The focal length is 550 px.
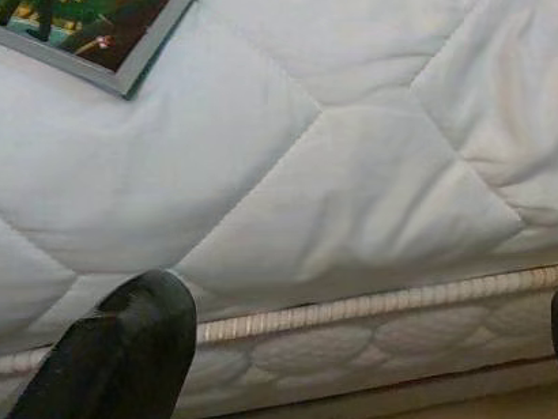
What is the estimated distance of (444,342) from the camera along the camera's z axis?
12.41 inches

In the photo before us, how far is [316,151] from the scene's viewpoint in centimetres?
21.9

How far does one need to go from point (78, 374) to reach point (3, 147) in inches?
6.61

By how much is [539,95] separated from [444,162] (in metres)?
0.05

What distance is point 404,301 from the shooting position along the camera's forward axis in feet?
0.87

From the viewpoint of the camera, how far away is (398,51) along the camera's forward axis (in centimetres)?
22.3

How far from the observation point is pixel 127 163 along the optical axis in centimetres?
21.3

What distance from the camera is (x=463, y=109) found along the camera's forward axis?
225 mm

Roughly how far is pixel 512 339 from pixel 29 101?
0.29m

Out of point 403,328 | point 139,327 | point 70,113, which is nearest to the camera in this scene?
point 139,327

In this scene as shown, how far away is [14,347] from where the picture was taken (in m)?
0.25

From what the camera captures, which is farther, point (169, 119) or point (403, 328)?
point (403, 328)

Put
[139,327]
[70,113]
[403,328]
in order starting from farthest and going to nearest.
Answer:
[403,328] → [70,113] → [139,327]

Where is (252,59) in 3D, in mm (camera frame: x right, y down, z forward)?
(-10, -58, 219)

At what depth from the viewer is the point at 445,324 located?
29.2 centimetres

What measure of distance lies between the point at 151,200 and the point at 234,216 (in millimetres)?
32

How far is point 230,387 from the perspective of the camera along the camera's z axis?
0.32 metres

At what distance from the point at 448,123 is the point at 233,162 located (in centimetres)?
8.9

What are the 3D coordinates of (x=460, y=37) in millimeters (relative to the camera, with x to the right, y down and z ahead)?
(75, -71, 226)

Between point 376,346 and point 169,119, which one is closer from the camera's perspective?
point 169,119

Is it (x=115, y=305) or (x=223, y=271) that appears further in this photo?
(x=223, y=271)

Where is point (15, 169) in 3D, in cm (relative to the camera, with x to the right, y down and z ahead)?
(-9.4, -1.4, 21.0)

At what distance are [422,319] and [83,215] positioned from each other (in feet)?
0.57
